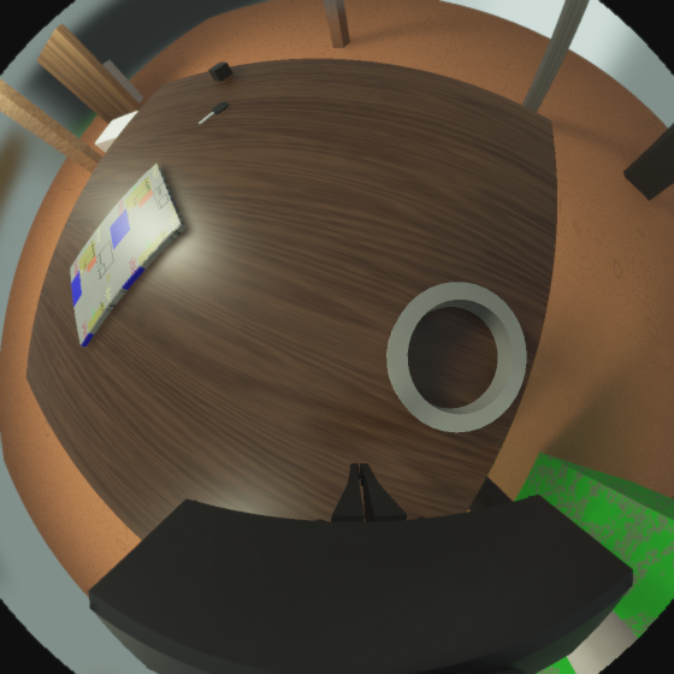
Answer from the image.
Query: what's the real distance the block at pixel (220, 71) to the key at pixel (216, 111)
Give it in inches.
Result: Approximately 5.0 inches
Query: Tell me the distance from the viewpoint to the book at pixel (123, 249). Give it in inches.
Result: Approximately 9.1 inches
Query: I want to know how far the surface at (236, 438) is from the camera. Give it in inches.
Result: Approximately 7.8 inches
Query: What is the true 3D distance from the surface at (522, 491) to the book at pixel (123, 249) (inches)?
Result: Approximately 50.5 inches
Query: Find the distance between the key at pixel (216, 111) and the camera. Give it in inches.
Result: Approximately 9.8 inches
